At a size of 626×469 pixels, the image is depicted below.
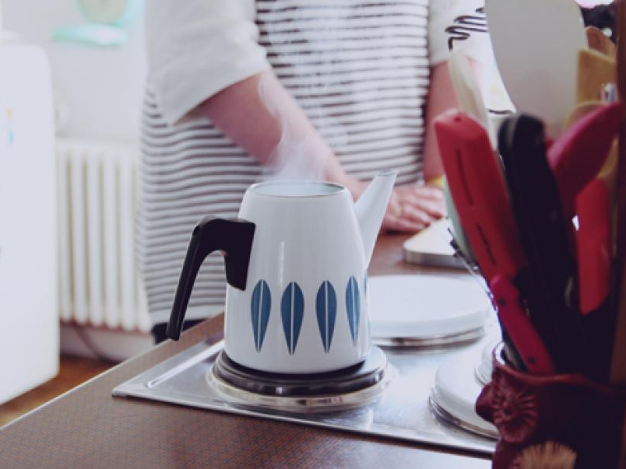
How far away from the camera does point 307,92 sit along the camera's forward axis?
1.31 meters

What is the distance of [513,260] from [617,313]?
58 mm

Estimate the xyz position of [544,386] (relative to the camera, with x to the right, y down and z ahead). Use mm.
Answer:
(120, 79, 474)

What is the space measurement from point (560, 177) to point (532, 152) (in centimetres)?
3

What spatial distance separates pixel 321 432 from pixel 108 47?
2.42 metres

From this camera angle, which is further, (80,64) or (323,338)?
(80,64)

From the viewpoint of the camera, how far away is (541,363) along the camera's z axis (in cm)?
48

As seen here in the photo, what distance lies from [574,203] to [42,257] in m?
2.47

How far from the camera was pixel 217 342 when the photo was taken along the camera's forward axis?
80cm

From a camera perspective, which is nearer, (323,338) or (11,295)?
(323,338)

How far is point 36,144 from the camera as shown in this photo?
2679 millimetres

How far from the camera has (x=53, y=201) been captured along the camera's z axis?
277 centimetres

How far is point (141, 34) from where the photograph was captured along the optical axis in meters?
2.80

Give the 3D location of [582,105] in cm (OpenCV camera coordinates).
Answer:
(13, -6, 45)

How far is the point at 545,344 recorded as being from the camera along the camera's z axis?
480 millimetres

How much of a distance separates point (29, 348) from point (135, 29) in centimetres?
102

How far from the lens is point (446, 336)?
0.80 m

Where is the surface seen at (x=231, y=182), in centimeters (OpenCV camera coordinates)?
(-12, -7, 130)

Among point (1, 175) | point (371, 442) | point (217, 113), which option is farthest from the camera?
point (1, 175)

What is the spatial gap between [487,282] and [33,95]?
237 centimetres

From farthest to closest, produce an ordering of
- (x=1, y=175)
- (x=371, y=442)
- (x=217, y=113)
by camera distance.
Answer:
(x=1, y=175) → (x=217, y=113) → (x=371, y=442)

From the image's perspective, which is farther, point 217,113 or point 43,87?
point 43,87

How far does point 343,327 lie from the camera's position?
2.23 feet
